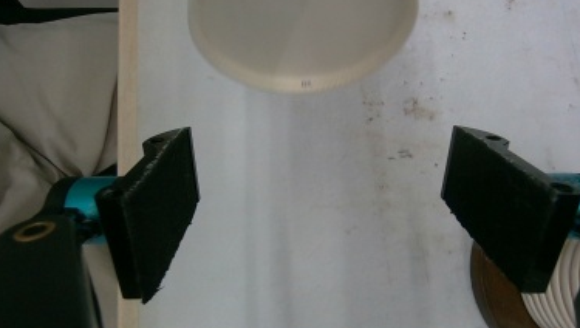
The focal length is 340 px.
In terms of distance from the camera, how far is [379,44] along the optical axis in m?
0.23

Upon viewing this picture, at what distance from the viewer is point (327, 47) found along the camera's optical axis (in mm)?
221

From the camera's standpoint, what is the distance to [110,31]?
0.36 m

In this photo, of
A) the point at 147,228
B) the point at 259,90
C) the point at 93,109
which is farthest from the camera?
the point at 93,109

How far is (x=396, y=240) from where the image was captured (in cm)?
20.0

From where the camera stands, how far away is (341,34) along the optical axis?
224mm

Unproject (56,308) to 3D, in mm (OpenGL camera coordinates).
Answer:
(-35, -21, -50)

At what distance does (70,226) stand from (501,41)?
271mm

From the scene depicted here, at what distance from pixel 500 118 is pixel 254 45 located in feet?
0.55

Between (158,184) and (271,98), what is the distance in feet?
0.46

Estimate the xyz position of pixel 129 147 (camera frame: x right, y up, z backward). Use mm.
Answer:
(-95, 10, -200)

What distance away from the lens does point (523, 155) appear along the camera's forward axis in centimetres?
21.6

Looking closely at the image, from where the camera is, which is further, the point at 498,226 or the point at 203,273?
the point at 203,273

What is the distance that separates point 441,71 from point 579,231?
174 mm

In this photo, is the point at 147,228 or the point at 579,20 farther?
the point at 579,20

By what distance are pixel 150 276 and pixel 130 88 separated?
0.16m

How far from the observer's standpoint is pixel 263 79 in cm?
21.4

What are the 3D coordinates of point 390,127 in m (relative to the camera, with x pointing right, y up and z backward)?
(0.064, 0.023, -0.213)

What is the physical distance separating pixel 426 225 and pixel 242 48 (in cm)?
16.0

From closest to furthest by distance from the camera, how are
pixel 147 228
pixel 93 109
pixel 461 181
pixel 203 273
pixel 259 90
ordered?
pixel 147 228 → pixel 461 181 → pixel 203 273 → pixel 259 90 → pixel 93 109

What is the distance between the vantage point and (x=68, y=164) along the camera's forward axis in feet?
1.17

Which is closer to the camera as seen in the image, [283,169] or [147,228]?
[147,228]

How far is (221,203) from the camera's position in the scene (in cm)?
19.7
